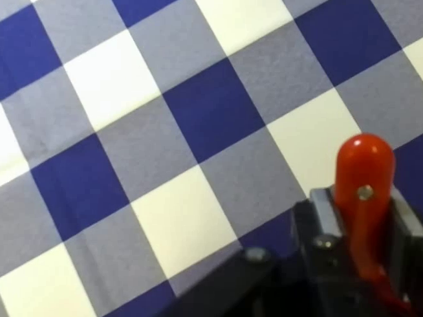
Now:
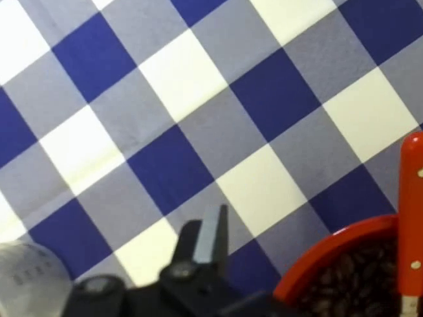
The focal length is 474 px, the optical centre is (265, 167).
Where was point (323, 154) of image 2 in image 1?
[261, 183]
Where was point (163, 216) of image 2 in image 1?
[62, 241]
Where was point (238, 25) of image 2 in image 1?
[182, 30]
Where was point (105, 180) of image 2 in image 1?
[2, 191]
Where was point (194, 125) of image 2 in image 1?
[115, 136]
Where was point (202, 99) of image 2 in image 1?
[129, 107]
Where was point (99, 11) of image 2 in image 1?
[31, 4]
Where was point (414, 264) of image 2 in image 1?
out of view
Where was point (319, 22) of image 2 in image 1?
[272, 33]
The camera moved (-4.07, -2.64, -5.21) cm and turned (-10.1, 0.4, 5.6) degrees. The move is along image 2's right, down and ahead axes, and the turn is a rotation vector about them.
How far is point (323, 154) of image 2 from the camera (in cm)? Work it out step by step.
Same point in image 1: (261, 183)
Lens distortion: small
With the camera's turn undone = (261, 183) rotated by (10.1, -0.4, -5.6) degrees = (255, 100)
Parallax in x = 255 - 323 = -68 px
Pixels from centre = 255 - 265 = -10 px
Depth = (focal length · move right - pixels from centre · move ahead) / parallax = (474 · (-4.07) - (-10) · (-5.21)) / (-68) = (-1929.18 - 52.1) / (-68) = -1981.28 / (-68) = 29.1 cm
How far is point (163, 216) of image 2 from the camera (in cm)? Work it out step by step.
Same point in image 1: (62, 241)
Lens distortion: small
With the camera's turn undone = (62, 241) rotated by (10.1, -0.4, -5.6) degrees = (65, 176)
Parallax in x = 65 - 163 = -98 px
Pixels from centre = 65 - 265 = -200 px
Depth = (focal length · move right - pixels from centre · move ahead) / parallax = (474 · (-4.07) - (-200) · (-5.21)) / (-98) = (-1929.18 - 1042) / (-98) = -2971.18 / (-98) = 30.3 cm
